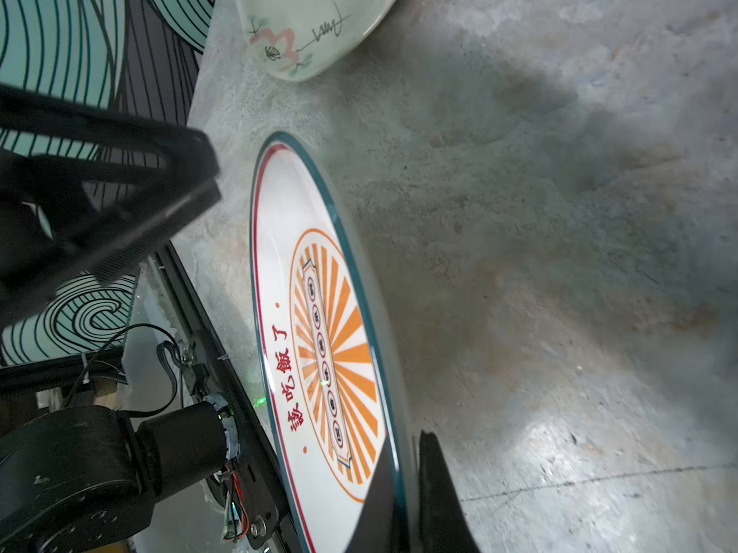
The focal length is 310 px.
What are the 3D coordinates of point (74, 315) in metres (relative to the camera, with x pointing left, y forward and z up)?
(0.437, 0.523, -0.054)

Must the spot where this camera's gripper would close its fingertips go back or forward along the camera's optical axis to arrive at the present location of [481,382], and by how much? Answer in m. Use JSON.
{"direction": "forward", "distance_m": 0.058}

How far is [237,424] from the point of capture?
303 mm

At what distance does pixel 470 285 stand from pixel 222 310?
0.28 metres

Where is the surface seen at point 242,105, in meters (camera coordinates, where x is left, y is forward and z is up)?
(0.114, 0.300, 0.147)

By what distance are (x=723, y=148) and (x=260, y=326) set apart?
0.783ft

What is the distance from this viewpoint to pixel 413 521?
2.55 inches

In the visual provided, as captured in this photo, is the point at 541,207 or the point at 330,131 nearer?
the point at 541,207

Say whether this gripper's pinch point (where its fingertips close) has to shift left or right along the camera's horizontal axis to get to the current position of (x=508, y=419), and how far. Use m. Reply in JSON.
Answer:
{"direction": "right", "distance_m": 0.055}

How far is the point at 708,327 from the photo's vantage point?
0.10 metres

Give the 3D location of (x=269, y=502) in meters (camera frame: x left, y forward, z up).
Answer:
(0.081, 0.271, -0.175)

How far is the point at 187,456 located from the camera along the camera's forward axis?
0.920 ft

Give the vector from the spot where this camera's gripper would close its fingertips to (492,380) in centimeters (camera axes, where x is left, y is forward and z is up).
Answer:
(-5.0, 5.3, 0.2)

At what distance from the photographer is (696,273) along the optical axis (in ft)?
0.32

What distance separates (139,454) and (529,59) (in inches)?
14.28

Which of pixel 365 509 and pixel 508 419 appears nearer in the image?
pixel 365 509

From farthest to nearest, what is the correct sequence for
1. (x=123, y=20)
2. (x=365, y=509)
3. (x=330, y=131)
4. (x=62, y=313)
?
(x=62, y=313) > (x=123, y=20) > (x=330, y=131) > (x=365, y=509)

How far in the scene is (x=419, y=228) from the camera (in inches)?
6.85

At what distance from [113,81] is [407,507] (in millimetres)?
474

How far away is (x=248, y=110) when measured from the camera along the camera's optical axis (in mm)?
294

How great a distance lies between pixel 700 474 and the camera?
0.10 meters

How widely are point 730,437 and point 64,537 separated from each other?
0.35m

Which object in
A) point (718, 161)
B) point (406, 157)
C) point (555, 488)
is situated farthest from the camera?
point (406, 157)

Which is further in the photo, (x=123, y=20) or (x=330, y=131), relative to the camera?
(x=123, y=20)

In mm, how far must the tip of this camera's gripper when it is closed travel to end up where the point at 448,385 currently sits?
78

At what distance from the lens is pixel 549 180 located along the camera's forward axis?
0.420 feet

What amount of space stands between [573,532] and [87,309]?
25.73 inches
